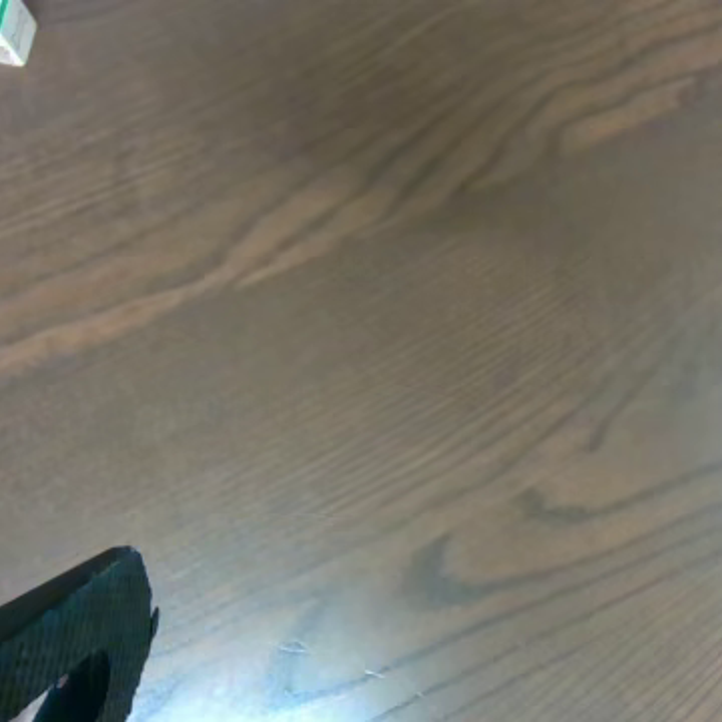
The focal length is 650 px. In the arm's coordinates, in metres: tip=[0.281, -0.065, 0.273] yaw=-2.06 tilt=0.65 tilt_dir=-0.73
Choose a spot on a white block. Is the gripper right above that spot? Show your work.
White block: pixel (1, 33)
Spot straight below the gripper: (368, 519)
Error right in the image ≈ -0.207 m
Error up in the image ≈ 0.256 m
Image right, in the arm's axes = (cos(yaw), sin(yaw)) = (cos(-2.06), sin(-2.06)) = (-0.470, -0.883)
Image up, in the arm's axes = (-sin(yaw), cos(yaw)) = (0.883, -0.470)
Move = error right * image right + error up * image up = -0.207 * (-0.470, -0.883) + 0.256 * (0.883, -0.470) = (0.323, 0.062) m
New position = tip + move = (0.281, -0.065) + (0.323, 0.062) = (0.604, -0.003) m
Distance to move = sqrt(0.323^2 + 0.062^2) = 0.329 m
Lined up (within 0.02 m)? 0.329 >= 0.02, so no
